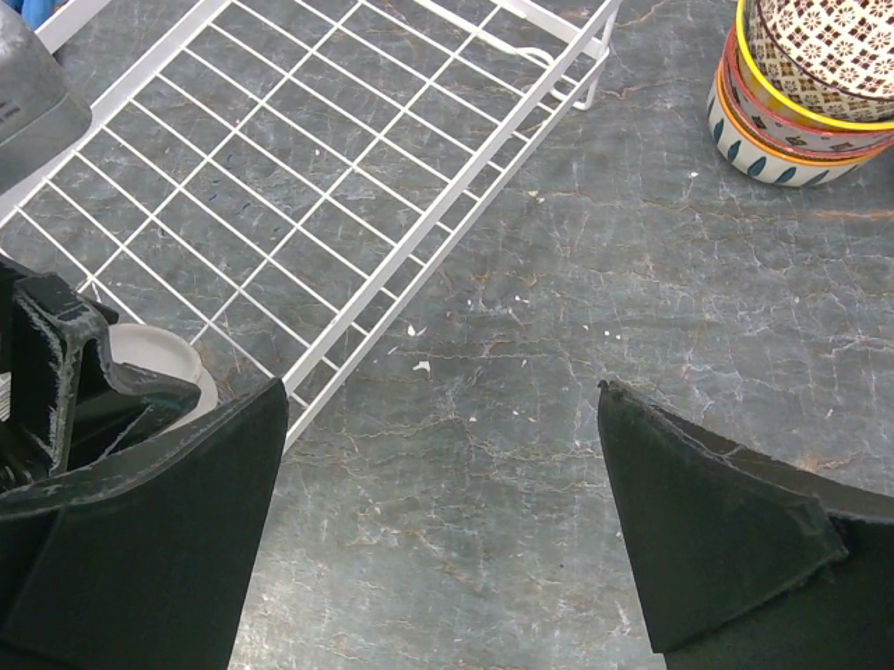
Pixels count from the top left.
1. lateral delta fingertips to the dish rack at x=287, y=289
left 4.2 in
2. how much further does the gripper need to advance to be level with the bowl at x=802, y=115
7.2 in
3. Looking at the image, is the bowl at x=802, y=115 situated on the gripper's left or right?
right
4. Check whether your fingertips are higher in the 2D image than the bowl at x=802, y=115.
no
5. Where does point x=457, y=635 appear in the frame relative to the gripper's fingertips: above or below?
below
